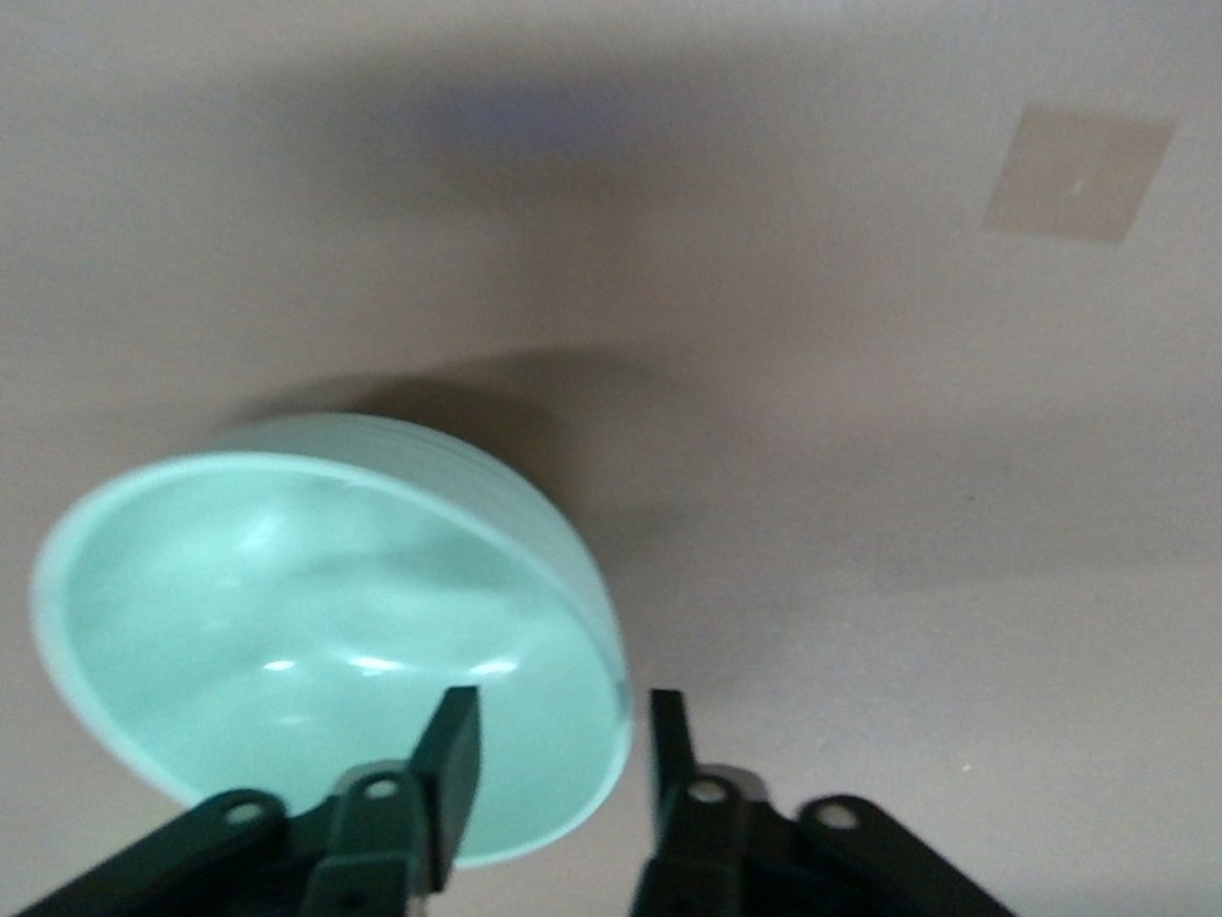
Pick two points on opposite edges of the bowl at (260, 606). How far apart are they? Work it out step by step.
Actual size ≈ 13.0 cm
Edge pixels: (39, 557), (626, 686)
Apparent size = √((626 - 39)² + (686 - 557)²) = 601 px
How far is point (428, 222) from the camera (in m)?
0.164
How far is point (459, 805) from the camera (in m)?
0.141
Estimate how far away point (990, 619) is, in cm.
21.3
